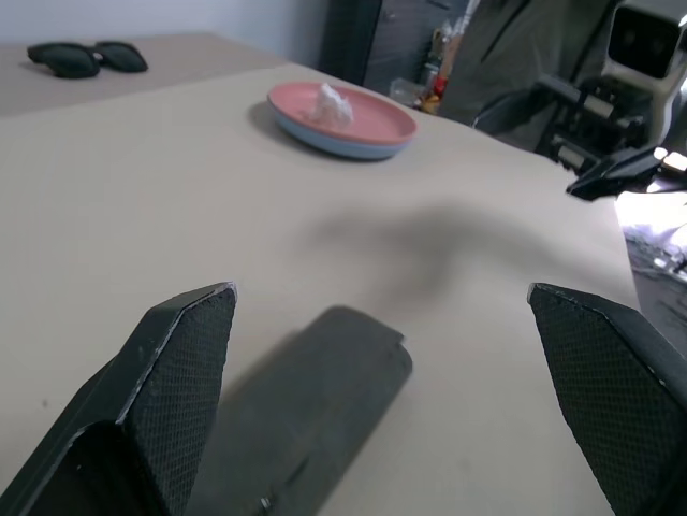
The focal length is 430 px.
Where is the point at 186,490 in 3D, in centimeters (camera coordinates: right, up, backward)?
(-2.7, -3.9, -7.0)

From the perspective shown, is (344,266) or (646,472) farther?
(344,266)

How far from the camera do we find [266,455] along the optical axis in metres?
0.168

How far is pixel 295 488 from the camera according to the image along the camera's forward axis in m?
0.163

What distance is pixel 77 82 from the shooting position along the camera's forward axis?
0.507 meters

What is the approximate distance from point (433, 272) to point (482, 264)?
55mm

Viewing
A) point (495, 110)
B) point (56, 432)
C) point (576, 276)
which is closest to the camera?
point (56, 432)

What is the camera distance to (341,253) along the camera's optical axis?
0.339m

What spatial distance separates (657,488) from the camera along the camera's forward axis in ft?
0.200

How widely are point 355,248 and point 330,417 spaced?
0.180 metres

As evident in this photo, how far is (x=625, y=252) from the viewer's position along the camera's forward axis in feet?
1.545

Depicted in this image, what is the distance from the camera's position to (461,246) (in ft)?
1.278

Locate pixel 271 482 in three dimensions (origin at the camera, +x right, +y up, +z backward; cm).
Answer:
(-2.8, -8.4, -16.0)

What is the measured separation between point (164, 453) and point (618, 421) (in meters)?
0.073

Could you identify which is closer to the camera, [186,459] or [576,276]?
[186,459]

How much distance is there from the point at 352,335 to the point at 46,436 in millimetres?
177

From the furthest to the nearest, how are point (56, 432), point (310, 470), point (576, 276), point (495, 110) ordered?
point (576, 276) → point (495, 110) → point (310, 470) → point (56, 432)

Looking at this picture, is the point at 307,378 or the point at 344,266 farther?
the point at 344,266

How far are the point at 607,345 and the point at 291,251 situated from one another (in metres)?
0.269

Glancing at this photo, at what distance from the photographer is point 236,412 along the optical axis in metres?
0.184

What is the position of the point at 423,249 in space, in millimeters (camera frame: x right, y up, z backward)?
(69, 9, -372)

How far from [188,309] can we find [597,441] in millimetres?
77

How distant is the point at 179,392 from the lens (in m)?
0.070
